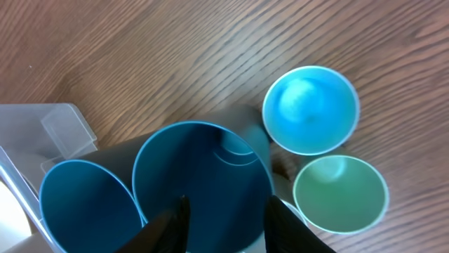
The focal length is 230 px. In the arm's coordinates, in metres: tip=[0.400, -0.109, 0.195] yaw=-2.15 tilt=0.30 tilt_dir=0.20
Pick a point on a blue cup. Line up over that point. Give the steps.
Blue cup: pixel (311, 108)
Spot straight below the gripper: (257, 120)
Gap right in the picture ≈ 0.062 m
Gap up in the picture ≈ 0.017 m
Picture right, in the arm's axes = (cos(yaw), sin(yaw)) = (cos(-2.15), sin(-2.15)) = (-0.547, -0.837)
Picture up, in the arm's axes = (-sin(yaw), cos(yaw)) = (0.837, -0.547)
Move = gap right * picture right + gap up * picture up = 0.062 * (-0.547, -0.837) + 0.017 * (0.837, -0.547) = (-0.020, -0.061) m
Target = tip + move = (0.400, -0.109) + (-0.020, -0.061) = (0.380, -0.170) m
Distance to move = sqrt((-0.020)^2 + (-0.061)^2) = 0.064 m
Already lined up (within 0.02 m)? 0.064 >= 0.02, so no
